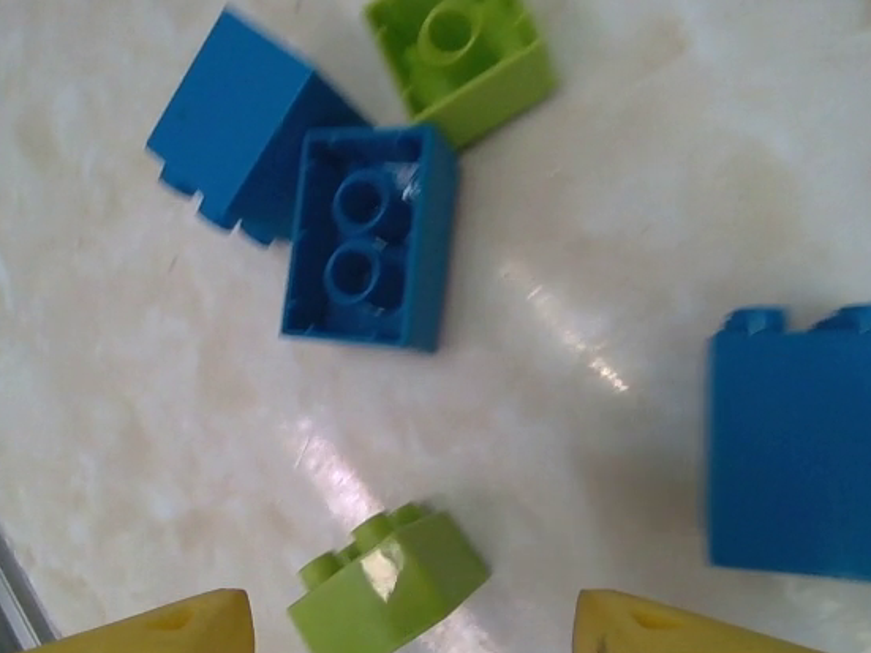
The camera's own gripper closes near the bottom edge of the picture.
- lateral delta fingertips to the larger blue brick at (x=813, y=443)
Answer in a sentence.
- That's 6 cm to the right.
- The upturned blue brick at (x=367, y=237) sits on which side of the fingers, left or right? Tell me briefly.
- Left.
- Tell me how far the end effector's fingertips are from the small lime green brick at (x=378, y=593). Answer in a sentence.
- It measures 3 cm.
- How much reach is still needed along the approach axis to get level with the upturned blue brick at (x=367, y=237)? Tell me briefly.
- Roughly 8 cm.
